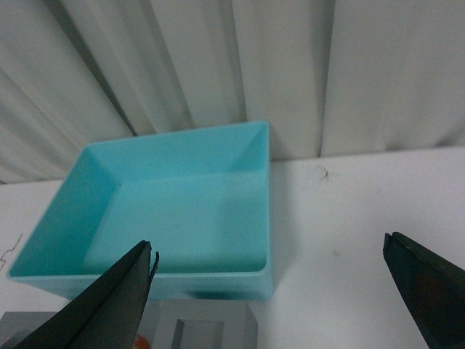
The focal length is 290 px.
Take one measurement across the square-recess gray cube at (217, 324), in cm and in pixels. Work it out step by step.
Real size ~ 11.1 cm
Endpoints: (158, 324), (257, 324)
Apparent size = 257 - 158 = 99 px
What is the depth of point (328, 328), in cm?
32.8
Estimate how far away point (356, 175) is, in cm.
45.7
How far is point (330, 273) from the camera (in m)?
0.368
